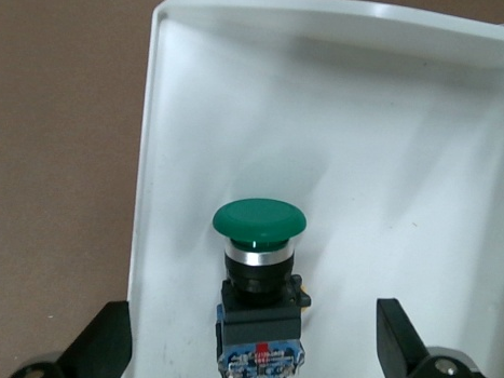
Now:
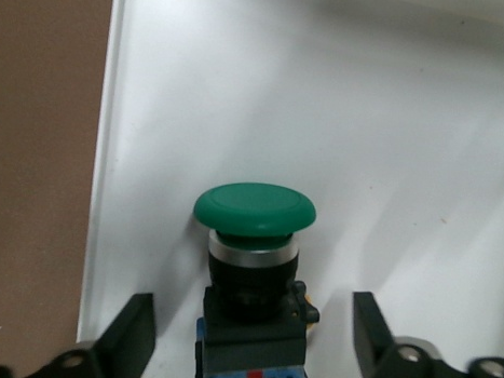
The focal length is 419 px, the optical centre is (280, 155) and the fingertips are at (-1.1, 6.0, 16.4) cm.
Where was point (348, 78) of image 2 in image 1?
[332, 113]
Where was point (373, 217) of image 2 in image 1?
[356, 222]
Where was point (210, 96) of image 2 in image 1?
[224, 132]
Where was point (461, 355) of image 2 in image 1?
[435, 330]
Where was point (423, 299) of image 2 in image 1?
[400, 287]
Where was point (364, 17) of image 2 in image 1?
[343, 64]
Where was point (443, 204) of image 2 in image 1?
[413, 211]
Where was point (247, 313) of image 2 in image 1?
[255, 299]
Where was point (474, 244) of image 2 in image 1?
[441, 242]
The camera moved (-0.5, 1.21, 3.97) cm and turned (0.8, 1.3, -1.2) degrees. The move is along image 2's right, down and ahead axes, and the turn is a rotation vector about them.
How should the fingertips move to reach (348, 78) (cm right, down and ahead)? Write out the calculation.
Same point in image 1: (332, 113)
Lens distortion: small
With the camera's turn undone = (332, 113) rotated by (-0.8, -1.3, 1.2) degrees = (323, 120)
Disparity in y = 120 - 78 = 42 px
Pixels from centre = 120 - 155 = -35 px
Depth = (focal length × move down - pixels from centre × move ahead) / disparity = (419 × 1.21 - (-35) × 3.97) / 42 = (506.99 - (-138.95)) / 42 = 645.94 / 42 = 15.4 cm
Right of the camera = (x - centre x) × depth / focal length = (348 - 280) × 15.4 / 419 = 2.5 cm
Down from the camera = (y - centre y) × depth / focal length = (78 - 155) × 15.4 / 419 = -2.8 cm
Offset = (right, down, depth) - fingertips = (2.5, -2.8, 15.4) - (-1.1, 6.0, 16.4) = (3.6, -8.8, -1.0) cm
Would closing now pinch that exact spot? no
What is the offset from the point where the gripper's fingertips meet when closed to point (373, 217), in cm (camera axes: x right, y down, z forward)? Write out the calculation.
Same point in image 1: (356, 222)
Lens distortion: small
With the camera's turn undone = (356, 222) rotated by (-0.8, -1.3, 1.2) degrees = (345, 229)
Disparity in x = 345 - 373 = -28 px
Pixels from centre = 345 - 280 = 65 px
Depth = (focal length × move right - pixels from centre × move ahead) / disparity = (419 × (-0.5) - 65 × 3.97) / (-28) = (-209.5 - 258.05) / (-28) = -467.55 / (-28) = 16.7 cm
Right of the camera = (x - centre x) × depth / focal length = (373 - 280) × 16.7 / 419 = 3.7 cm
Down from the camera = (y - centre y) × depth / focal length = (217 - 155) × 16.7 / 419 = 2.5 cm
Offset = (right, down, depth) - fingertips = (3.7, 2.5, 16.7) - (-1.1, 6.0, 16.4) = (4.8, -3.5, 0.3) cm
Would closing now pinch that exact spot? no
